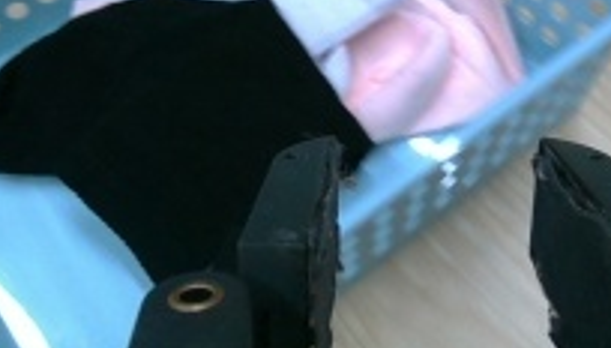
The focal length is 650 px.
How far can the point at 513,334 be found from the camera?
0.802 feet

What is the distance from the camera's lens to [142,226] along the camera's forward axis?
25.6cm

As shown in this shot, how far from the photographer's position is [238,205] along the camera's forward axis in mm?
258

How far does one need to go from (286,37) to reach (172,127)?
0.192 ft

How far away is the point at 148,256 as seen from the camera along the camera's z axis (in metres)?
0.254

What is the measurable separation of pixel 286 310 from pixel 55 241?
22.7 centimetres

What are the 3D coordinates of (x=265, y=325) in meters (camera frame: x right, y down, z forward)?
(-0.004, 0.018, 0.077)

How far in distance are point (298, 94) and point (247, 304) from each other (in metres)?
0.200

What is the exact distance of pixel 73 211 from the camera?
0.936 ft

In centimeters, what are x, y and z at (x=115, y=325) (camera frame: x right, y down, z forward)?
(-7.2, 5.8, 26.2)

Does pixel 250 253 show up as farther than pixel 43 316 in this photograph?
No

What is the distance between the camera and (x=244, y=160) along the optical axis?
0.261 meters

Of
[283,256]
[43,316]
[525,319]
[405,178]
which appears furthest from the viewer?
[43,316]

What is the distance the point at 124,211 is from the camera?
257 millimetres

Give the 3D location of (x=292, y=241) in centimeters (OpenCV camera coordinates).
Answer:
(-0.1, 0.8, 7.5)

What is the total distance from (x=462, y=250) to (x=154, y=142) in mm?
130

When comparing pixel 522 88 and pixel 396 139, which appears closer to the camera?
pixel 522 88

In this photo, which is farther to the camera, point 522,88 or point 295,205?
point 522,88

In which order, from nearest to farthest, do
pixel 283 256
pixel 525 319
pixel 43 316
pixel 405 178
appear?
pixel 283 256 < pixel 405 178 < pixel 525 319 < pixel 43 316

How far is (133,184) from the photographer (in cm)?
25.8

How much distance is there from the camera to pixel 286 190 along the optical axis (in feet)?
0.291

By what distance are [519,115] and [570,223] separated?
0.493 feet

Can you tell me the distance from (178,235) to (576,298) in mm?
192
